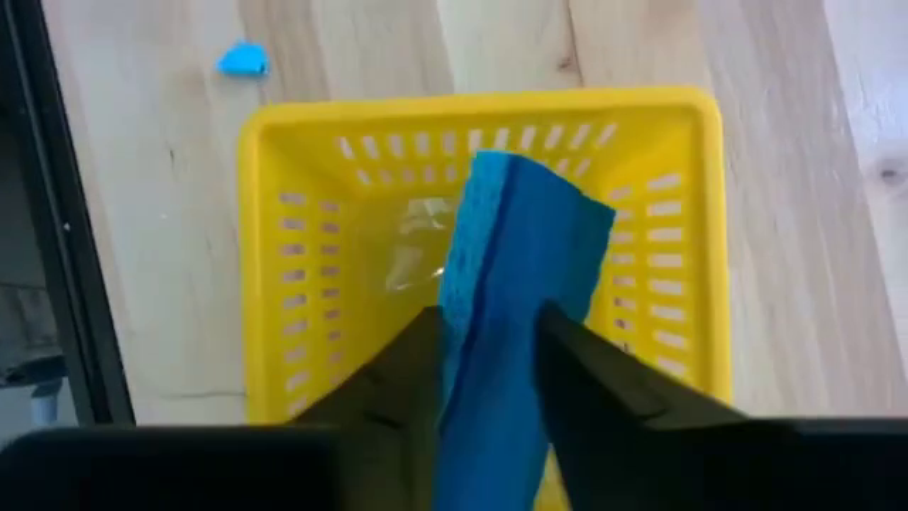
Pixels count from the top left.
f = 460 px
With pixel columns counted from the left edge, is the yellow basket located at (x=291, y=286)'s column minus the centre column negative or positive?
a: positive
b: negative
b

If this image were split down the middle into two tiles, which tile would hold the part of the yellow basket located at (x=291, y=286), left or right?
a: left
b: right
a

